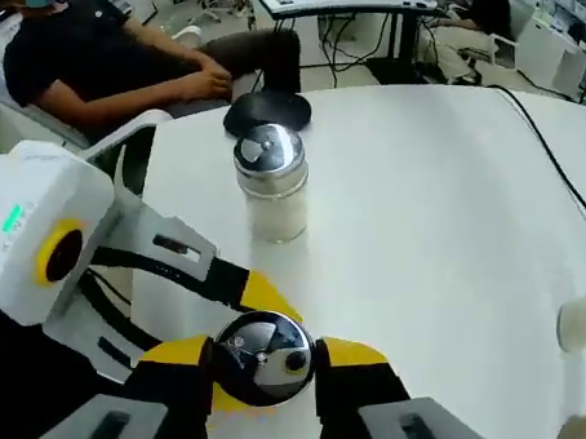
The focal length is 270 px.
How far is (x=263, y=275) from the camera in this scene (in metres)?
0.212

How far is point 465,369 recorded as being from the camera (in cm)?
16.1

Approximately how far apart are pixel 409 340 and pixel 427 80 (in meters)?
1.940

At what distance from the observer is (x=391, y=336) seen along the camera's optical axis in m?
0.182

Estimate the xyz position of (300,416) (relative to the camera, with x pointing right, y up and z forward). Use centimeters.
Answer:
(0.9, -13.8, 15.5)

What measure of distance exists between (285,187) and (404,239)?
0.402 feet

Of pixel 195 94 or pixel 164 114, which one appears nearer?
pixel 164 114

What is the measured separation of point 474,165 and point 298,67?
2.824 feet

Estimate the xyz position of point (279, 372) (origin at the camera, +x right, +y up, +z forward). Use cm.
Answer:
(-0.4, -6.5, 10.2)

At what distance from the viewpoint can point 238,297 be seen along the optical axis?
0.462 ft

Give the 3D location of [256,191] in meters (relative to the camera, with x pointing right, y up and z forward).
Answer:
(-0.023, 0.017, 0.166)

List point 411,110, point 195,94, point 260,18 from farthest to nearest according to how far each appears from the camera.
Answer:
point 260,18 > point 195,94 > point 411,110

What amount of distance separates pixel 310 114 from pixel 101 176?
0.246 meters

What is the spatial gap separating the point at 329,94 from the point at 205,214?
224 millimetres

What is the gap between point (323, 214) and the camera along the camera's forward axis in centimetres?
23.8

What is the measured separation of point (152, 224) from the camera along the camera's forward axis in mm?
129

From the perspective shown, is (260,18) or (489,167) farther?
(260,18)

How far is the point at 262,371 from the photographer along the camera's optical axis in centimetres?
10.2

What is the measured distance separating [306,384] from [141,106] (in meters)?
0.635

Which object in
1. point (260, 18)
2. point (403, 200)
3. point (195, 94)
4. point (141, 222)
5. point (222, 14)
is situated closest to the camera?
point (141, 222)

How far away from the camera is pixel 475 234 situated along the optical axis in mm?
220

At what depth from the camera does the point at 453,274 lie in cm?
20.3

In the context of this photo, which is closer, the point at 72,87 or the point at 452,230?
the point at 452,230
